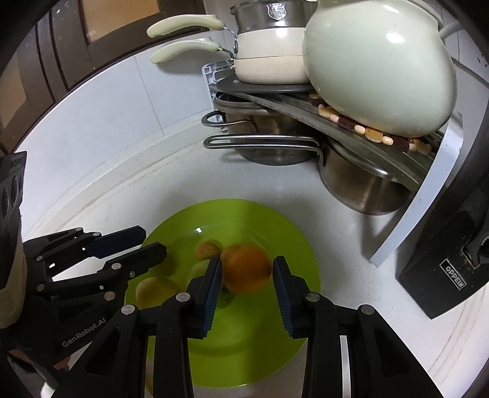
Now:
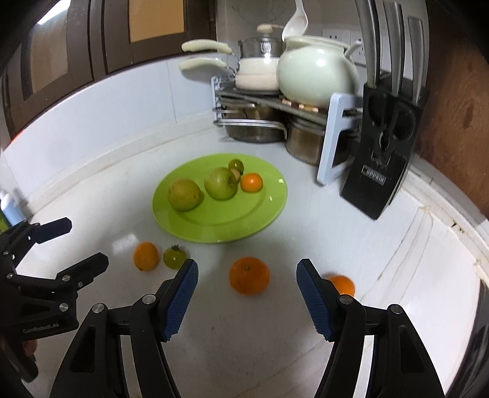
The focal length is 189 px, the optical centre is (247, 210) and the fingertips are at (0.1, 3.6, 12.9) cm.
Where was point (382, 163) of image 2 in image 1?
[471, 264]
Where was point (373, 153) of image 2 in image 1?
[466, 246]
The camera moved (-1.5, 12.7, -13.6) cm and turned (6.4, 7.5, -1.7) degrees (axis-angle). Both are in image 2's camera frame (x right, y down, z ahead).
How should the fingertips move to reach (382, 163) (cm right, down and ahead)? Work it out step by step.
Same point in image 1: (471, 264)
Lens distortion: too large to triangulate
Depth ≈ 21.7 cm
Right of the camera ≈ 19.6 cm
Down from the camera ≈ -6.7 cm
Offset = (right, down, depth) − fingertips = (19.6, -6.7, 21.7) − (0.1, 3.6, 12.9) = (19.5, -10.3, 8.8) cm
Between the fingers? no
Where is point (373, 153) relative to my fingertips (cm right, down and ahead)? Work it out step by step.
Same point in image 1: (466, 246)
Lens distortion: too large to triangulate
Depth ≈ 22.3 cm
Right of the camera ≈ 18.6 cm
Down from the camera ≈ -8.4 cm
Offset = (right, down, depth) − fingertips = (18.6, -8.4, 22.3) − (0.1, 3.6, 12.9) = (18.5, -12.0, 9.4) cm
Between the fingers? no
